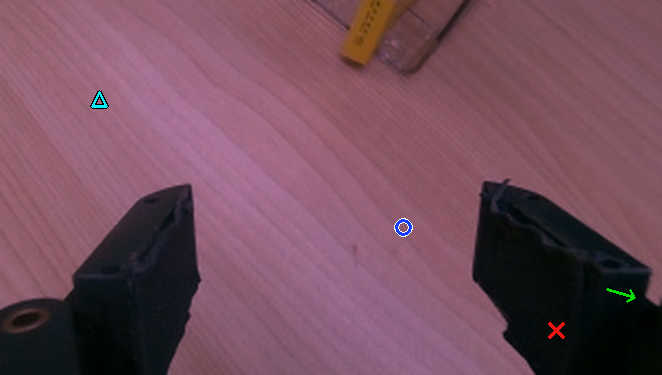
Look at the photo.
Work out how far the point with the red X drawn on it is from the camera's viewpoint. About 7.7 centimeters.
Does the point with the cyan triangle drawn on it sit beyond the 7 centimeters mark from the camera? Yes.
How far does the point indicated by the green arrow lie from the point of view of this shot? About 7.0 centimeters.
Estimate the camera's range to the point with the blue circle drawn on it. About 20.3 centimeters.
